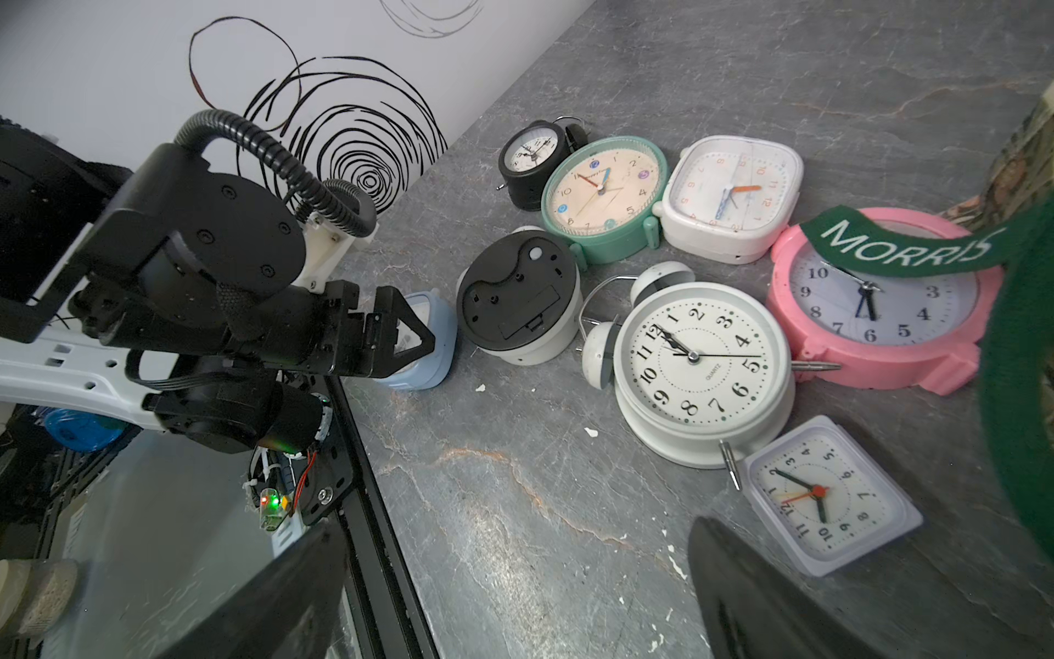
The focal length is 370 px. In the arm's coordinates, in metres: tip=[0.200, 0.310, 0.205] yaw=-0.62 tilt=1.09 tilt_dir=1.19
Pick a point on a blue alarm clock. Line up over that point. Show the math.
Blue alarm clock: pixel (442, 350)
Going straight down, the gripper lands at: (640, 566)
Error right in the picture ~ -0.152 m
Error up in the picture ~ 0.168 m
Picture right, in the arm's axes = (cos(yaw), sin(yaw)) = (cos(-0.62), sin(-0.62)) = (0.814, -0.581)
Picture up, in the arm's axes = (-sin(yaw), cos(yaw)) = (0.581, 0.814)
Move = error right * picture right + error up * picture up = -0.152 * (0.814, -0.581) + 0.168 * (0.581, 0.814) = (-0.026, 0.225) m
New position = tip + move = (0.200, 0.310) + (-0.026, 0.225) = (0.174, 0.535) m
Distance to move = sqrt((-0.026)**2 + 0.225**2) = 0.226 m
Lined up before moving (within 0.02 m)? 0.226 >= 0.02, so no
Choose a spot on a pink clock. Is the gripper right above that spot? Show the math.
Pink clock: pixel (879, 308)
Going straight down, the gripper lands at: (640, 566)
Error right in the picture ~ 0.171 m
Error up in the picture ~ 0.125 m
Picture right, in the arm's axes = (cos(yaw), sin(yaw)) = (cos(-0.62), sin(-0.62)) = (0.814, -0.581)
Picture up, in the arm's axes = (-sin(yaw), cos(yaw)) = (0.581, 0.814)
Move = error right * picture right + error up * picture up = 0.171 * (0.814, -0.581) + 0.125 * (0.581, 0.814) = (0.212, 0.002) m
New position = tip + move = (0.200, 0.310) + (0.212, 0.002) = (0.412, 0.312) m
Distance to move = sqrt(0.212**2 + 0.002**2) = 0.212 m
Lined up (within 0.02 m)? 0.212 >= 0.02, so no
